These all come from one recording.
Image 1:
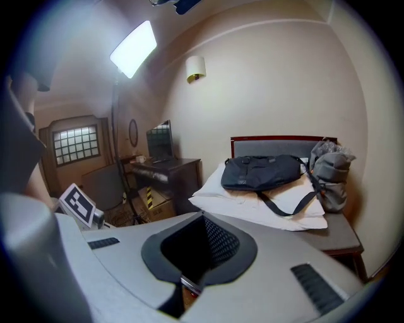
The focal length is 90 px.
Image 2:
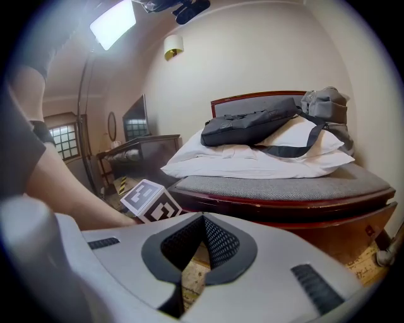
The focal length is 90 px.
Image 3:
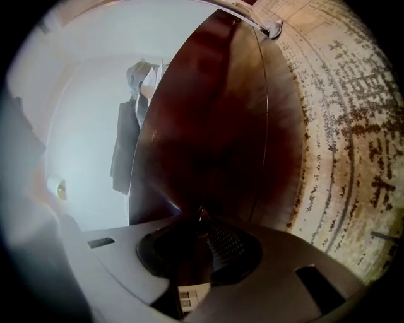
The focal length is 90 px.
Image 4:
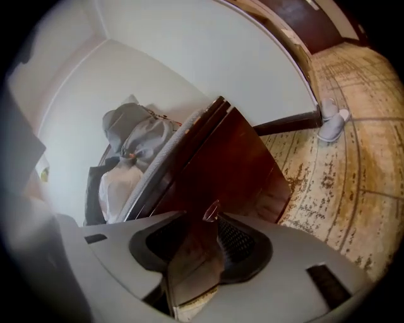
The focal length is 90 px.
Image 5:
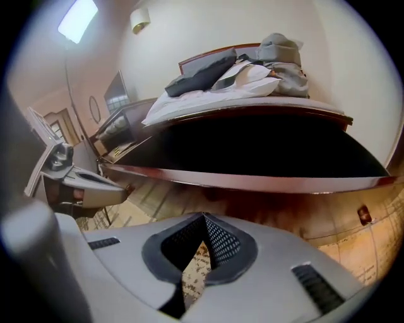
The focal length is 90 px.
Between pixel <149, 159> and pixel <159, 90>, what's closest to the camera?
pixel <149, 159>
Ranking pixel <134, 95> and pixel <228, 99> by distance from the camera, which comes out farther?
pixel <134, 95>
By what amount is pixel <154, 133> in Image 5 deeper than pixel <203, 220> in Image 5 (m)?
0.342 metres
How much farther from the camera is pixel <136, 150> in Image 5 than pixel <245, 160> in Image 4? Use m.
0.183 metres
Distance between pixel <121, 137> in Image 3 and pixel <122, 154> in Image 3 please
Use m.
0.077 metres
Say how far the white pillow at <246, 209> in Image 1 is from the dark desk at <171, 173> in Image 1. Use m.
0.645 metres
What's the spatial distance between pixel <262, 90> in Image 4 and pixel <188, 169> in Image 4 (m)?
0.632 metres
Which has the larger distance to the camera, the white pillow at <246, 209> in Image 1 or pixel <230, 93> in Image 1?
pixel <230, 93> in Image 1
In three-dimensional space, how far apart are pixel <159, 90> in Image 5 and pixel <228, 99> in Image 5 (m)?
0.936 metres
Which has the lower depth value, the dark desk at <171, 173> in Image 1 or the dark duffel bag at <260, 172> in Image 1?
the dark duffel bag
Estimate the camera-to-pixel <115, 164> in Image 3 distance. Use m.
0.323 metres
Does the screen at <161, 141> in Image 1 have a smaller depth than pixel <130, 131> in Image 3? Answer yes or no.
no
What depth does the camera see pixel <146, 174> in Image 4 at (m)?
0.164 metres
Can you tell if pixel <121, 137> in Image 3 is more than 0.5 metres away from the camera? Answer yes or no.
no
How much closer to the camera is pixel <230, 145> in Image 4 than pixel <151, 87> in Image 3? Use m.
0.120 metres
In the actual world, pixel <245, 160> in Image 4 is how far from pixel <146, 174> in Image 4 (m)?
0.192 metres
